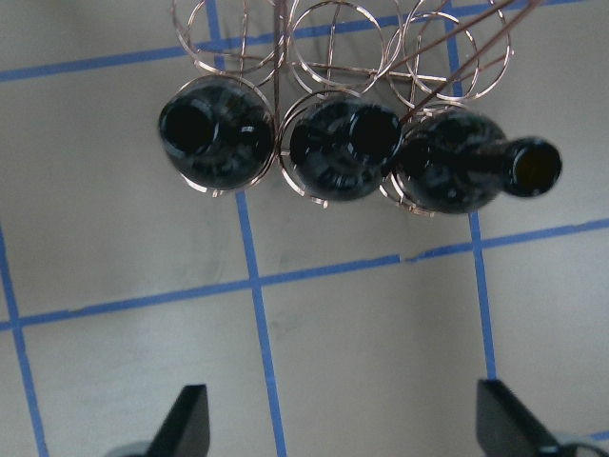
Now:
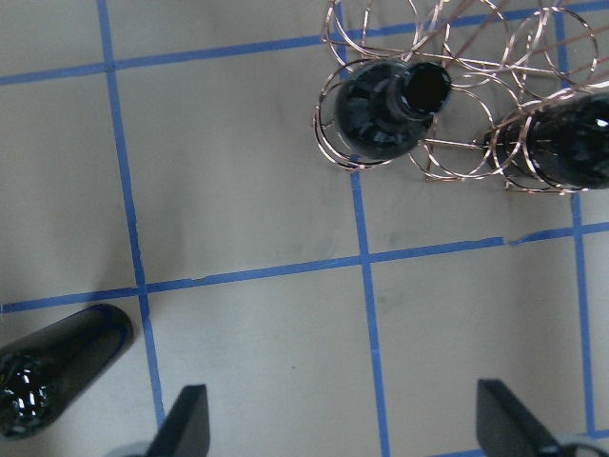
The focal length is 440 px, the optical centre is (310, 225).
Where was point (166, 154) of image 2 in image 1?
[33, 178]
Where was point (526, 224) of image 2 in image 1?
[423, 240]
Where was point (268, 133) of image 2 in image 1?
[144, 152]
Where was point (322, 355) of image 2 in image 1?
[213, 385]
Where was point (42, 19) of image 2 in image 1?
out of view
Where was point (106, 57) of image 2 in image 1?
out of view
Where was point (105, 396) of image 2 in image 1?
out of view
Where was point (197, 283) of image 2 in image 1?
[75, 314]
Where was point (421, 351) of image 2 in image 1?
[318, 376]
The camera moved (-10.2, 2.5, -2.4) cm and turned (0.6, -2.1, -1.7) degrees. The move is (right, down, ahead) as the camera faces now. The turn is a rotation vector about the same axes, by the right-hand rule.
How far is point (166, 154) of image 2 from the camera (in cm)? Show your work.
Match in image 1: (33, 178)
Lens distortion: small
Without the rotation = (33, 178) rotated by (-0.6, 2.1, 1.7) degrees = (57, 176)
Parallax in x = 57 - 166 = -109 px
Pixels from centre = 57 - 310 = -253 px
Depth = (focal length * move right - pixels from centre * move ahead) / parallax = (440 * (-10.2) - (-253) * (-2.4)) / (-109) = (-4488 - 607.2) / (-109) = -5095.2 / (-109) = 46.7 cm
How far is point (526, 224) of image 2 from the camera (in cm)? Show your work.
Match in image 1: (423, 240)
Lens distortion: small
Without the rotation = (423, 240) rotated by (-0.6, 2.1, 1.7) degrees = (440, 248)
Parallax in x = 440 - 526 = -86 px
Pixels from centre = 440 - 310 = 130 px
Depth = (focal length * move right - pixels from centre * move ahead) / parallax = (440 * (-10.2) - 130 * (-2.4)) / (-86) = (-4488 - (-312)) / (-86) = -4176 / (-86) = 48.6 cm
